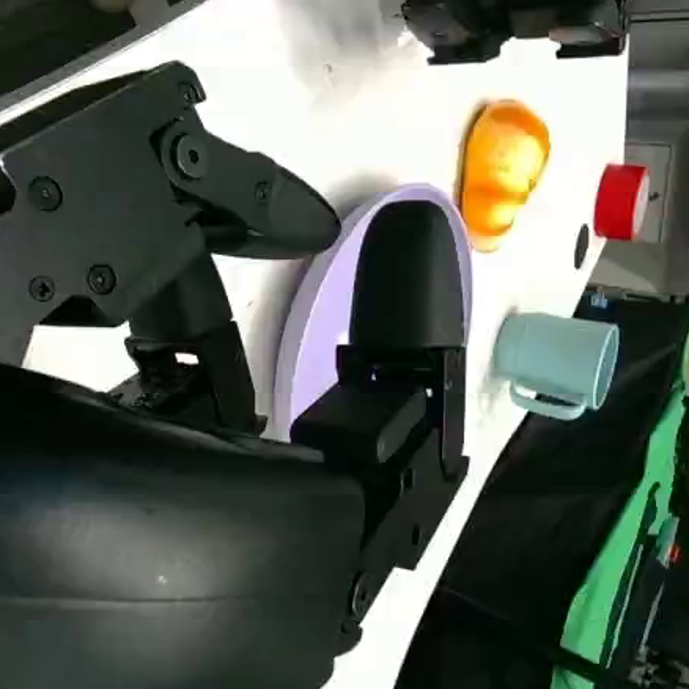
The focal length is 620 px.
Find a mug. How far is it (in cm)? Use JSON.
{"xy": [563, 362], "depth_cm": 54.7}
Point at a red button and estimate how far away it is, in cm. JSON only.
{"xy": [625, 203], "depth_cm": 76.1}
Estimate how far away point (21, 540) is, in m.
0.05
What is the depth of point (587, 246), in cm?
78.6
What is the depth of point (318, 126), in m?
0.30
